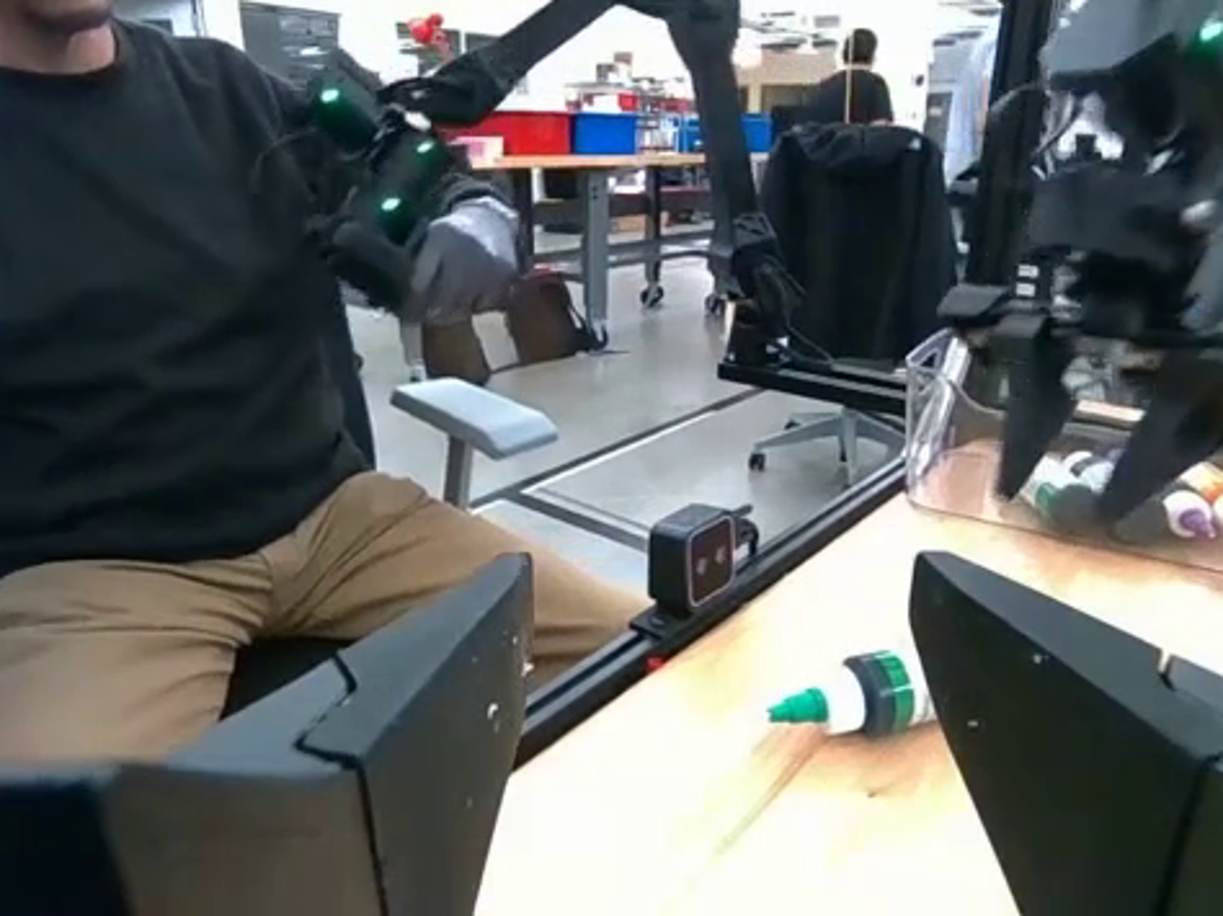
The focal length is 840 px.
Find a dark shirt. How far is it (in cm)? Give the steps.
Pixel: (99, 279)
Edge pixels: (60, 79), (131, 558)
Size in the image = sqrt((131 - 60)**2 + (558 - 79)**2) = 484 px
True size ~ 36.8 cm
Distance = focal length * true size / size in the image = 840 * 36.8 / 484 = 63.9 cm
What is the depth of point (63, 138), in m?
0.607
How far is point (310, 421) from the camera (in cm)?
77.9
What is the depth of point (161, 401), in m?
0.665
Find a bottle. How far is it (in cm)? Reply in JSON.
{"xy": [873, 700], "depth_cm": 35.3}
